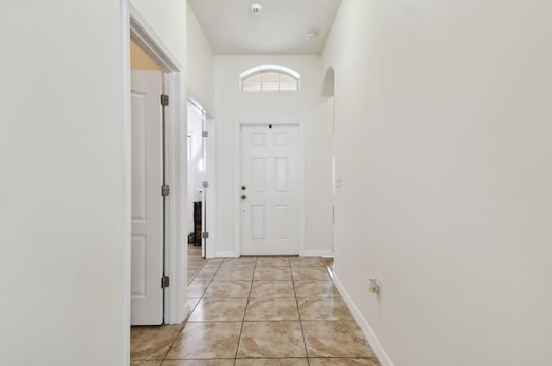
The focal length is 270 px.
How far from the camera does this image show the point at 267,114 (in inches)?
158

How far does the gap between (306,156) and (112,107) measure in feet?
9.86

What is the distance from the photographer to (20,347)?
827 millimetres

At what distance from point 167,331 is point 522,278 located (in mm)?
2200

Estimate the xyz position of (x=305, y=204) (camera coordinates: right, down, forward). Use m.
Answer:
(0.43, 0.32, 4.03)

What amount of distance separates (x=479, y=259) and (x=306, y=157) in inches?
125

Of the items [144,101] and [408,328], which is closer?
[408,328]

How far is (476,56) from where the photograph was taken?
897 mm

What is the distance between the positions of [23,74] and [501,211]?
1.48 metres

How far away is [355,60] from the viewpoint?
7.30ft

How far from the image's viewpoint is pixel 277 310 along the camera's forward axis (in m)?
2.42

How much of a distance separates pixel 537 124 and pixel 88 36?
1.52 metres

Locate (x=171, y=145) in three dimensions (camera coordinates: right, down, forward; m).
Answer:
(-0.82, -0.29, 2.14)

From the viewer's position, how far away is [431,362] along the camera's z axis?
1.19m

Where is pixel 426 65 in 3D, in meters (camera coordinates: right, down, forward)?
(0.67, -0.53, 1.20)

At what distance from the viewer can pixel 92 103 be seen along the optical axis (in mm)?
1100

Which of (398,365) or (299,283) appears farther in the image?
(299,283)

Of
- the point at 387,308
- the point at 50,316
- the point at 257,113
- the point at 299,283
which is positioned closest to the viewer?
the point at 50,316

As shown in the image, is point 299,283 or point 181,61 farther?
point 299,283

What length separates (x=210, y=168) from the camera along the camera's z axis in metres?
3.99

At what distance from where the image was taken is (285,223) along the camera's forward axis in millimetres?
4121

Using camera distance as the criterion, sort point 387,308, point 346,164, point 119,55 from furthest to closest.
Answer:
point 346,164 → point 387,308 → point 119,55

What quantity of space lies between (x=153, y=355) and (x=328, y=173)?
2.99 metres
